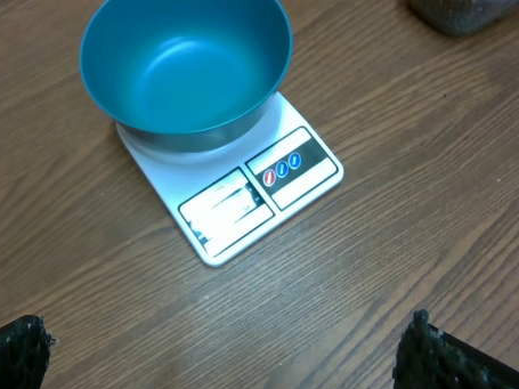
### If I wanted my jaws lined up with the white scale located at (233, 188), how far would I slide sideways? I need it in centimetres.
right 0.5 cm

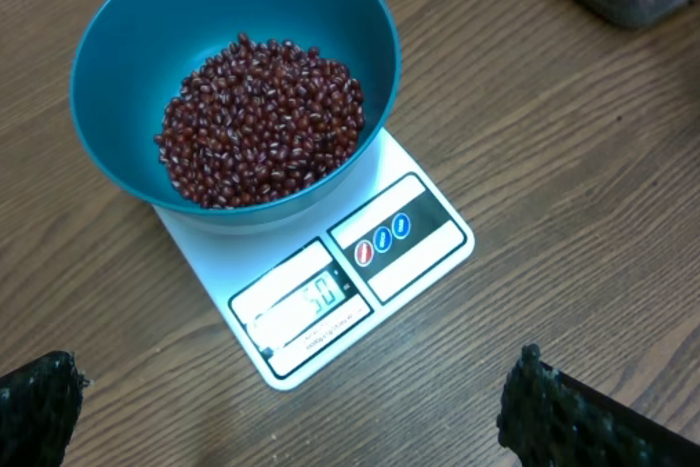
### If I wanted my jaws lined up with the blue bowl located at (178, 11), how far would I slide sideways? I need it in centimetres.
left 7.3 cm

